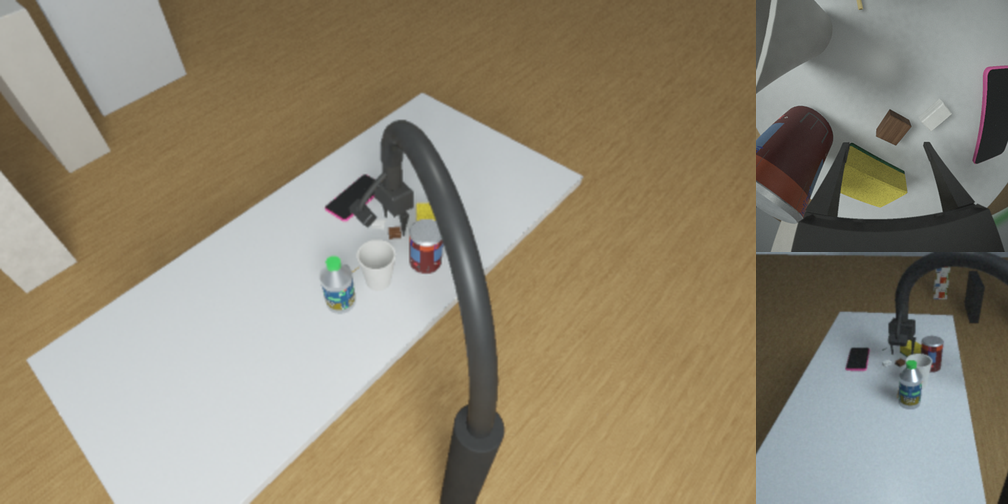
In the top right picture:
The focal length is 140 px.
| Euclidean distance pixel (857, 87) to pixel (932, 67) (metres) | 0.078 |
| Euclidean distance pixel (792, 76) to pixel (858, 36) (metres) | 0.084 |
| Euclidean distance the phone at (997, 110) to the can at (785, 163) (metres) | 0.233 |
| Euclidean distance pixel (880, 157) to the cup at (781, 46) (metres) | 0.168 |
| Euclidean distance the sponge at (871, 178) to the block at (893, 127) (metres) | 0.062 |
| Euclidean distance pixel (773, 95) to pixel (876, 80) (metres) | 0.134 |
